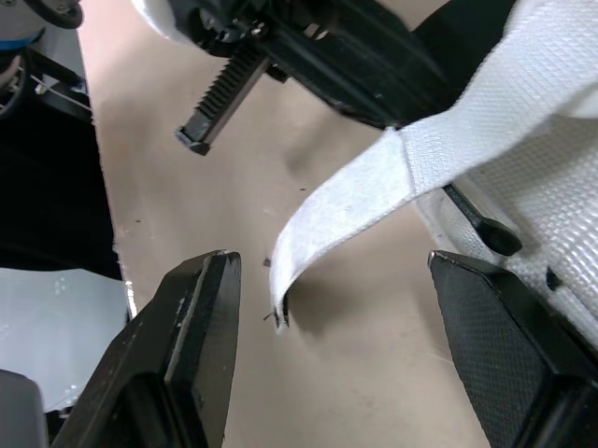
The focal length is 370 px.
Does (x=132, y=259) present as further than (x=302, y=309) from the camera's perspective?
Yes

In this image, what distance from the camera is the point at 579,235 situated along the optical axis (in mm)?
68

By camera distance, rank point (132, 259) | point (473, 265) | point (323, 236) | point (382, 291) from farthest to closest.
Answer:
1. point (132, 259)
2. point (382, 291)
3. point (323, 236)
4. point (473, 265)

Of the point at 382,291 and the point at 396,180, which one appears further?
the point at 382,291

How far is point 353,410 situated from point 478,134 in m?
0.108

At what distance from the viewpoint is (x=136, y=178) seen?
23.1 cm

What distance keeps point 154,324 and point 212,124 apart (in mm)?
95

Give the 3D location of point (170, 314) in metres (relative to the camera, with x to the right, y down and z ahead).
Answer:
(-0.023, 0.016, 0.066)

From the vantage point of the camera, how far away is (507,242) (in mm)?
81

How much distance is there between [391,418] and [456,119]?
0.105m

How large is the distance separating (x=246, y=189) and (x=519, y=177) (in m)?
0.131

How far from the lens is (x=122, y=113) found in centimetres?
25.6

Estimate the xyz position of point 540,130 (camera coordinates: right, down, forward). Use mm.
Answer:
(46, -19, 69)

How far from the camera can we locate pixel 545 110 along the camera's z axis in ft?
0.216

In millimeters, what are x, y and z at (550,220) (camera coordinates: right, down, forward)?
(51, -1, 73)

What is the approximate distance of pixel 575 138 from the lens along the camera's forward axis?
0.070m

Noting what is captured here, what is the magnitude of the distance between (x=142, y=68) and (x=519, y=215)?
26.4 cm

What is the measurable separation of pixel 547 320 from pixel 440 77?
0.209 feet

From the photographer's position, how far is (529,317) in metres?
0.065

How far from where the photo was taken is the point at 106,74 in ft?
0.918

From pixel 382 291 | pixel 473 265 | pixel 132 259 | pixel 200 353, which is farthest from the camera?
pixel 132 259

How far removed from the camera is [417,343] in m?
0.133

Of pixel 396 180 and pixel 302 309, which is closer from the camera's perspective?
pixel 396 180
